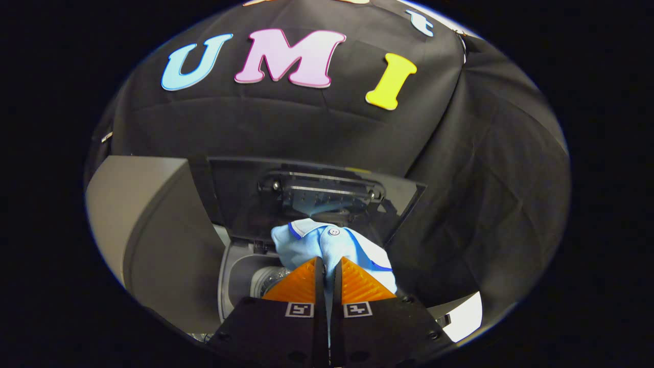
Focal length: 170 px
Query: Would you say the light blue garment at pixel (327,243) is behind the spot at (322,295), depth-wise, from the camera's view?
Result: Yes.
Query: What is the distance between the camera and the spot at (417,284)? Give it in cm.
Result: 74 centimetres.
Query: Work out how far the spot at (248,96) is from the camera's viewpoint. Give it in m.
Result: 0.47 metres.
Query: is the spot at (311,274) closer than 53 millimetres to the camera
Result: No.
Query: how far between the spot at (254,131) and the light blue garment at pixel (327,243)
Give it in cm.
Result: 61 centimetres.
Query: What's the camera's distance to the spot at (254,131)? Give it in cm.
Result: 58 centimetres.
